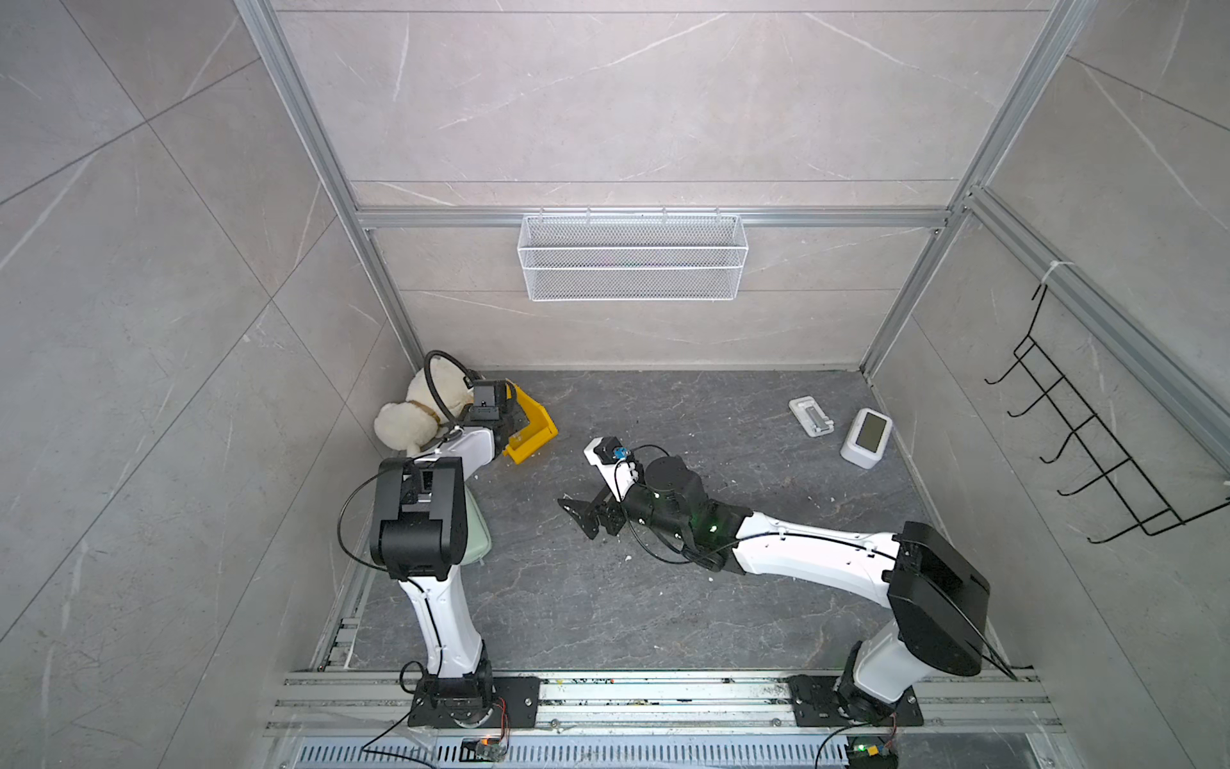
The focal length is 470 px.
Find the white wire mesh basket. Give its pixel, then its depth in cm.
(567, 263), 90.5 cm
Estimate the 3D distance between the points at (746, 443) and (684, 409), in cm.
16.8
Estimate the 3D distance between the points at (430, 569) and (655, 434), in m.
0.648
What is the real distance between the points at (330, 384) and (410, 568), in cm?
50.6
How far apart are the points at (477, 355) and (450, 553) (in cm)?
80.9
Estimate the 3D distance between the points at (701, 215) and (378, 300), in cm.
73.7
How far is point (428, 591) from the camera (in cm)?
56.2
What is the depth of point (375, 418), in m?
1.029
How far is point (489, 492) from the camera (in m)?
1.005
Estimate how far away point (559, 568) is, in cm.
89.9
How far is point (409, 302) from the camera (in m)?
1.114
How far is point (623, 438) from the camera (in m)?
1.092
